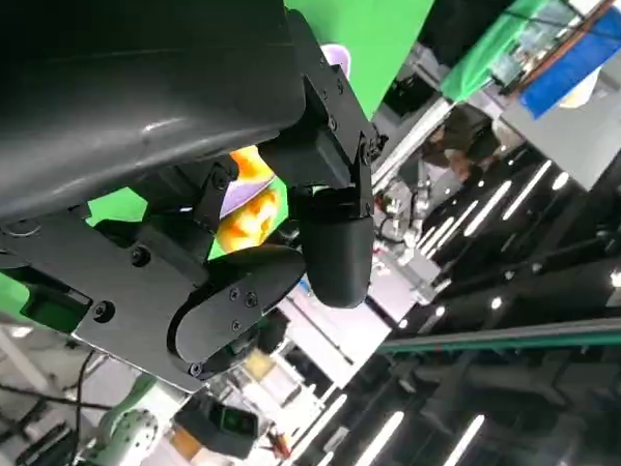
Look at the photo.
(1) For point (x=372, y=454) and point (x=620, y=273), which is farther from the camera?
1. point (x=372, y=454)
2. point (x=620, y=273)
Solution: 1. point (x=372, y=454)
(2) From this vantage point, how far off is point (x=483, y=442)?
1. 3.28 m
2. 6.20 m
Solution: 1. 3.28 m
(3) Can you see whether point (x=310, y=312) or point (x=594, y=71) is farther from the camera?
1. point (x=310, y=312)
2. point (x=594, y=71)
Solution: 1. point (x=310, y=312)
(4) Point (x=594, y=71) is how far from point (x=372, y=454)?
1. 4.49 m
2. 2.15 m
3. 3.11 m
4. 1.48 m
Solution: 1. 4.49 m
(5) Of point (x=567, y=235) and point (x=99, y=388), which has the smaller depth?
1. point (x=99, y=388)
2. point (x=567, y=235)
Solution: 1. point (x=99, y=388)
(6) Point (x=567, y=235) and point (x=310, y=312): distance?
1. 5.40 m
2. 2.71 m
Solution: 2. 2.71 m
